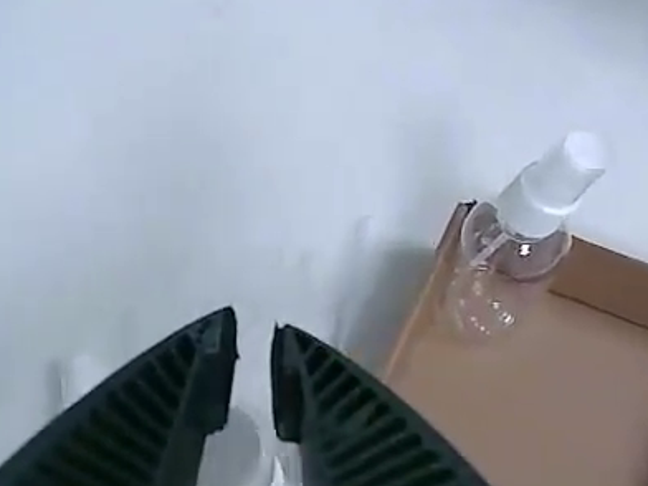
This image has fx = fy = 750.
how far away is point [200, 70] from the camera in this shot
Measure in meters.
0.454 meters
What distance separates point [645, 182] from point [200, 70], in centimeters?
25.7 centimeters
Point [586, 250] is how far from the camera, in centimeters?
33.1 centimeters
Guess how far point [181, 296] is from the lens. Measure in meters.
0.393 meters
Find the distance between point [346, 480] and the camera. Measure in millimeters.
96 millimeters
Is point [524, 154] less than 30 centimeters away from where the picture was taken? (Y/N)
N
